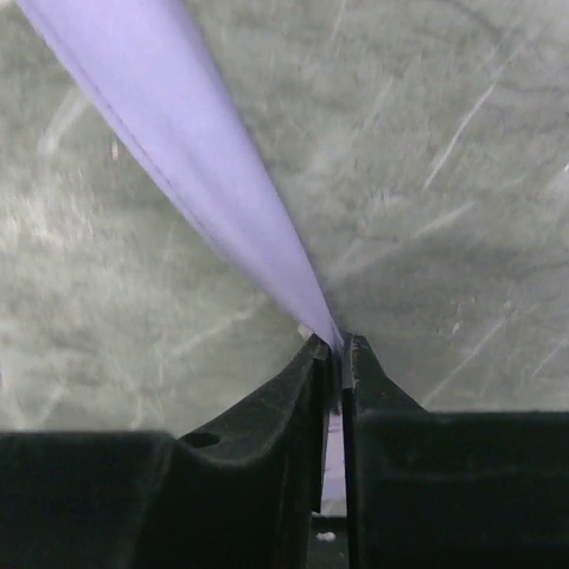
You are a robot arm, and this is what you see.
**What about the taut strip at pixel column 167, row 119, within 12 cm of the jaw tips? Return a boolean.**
True

